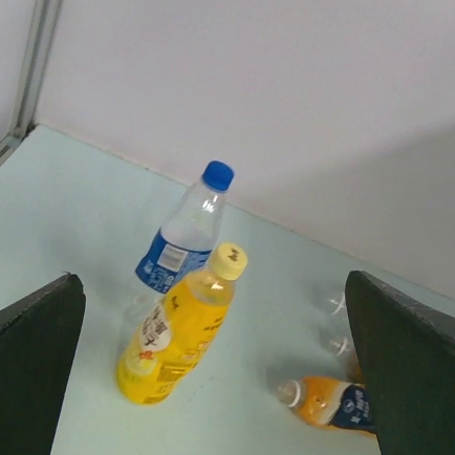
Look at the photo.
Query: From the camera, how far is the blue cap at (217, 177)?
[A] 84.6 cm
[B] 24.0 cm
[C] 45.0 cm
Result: [C] 45.0 cm
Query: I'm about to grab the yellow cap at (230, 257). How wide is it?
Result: 2.9 cm
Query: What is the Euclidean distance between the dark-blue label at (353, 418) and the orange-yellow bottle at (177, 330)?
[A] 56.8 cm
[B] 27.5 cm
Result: [B] 27.5 cm
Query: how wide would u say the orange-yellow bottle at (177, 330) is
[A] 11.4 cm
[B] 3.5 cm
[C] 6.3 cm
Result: [C] 6.3 cm
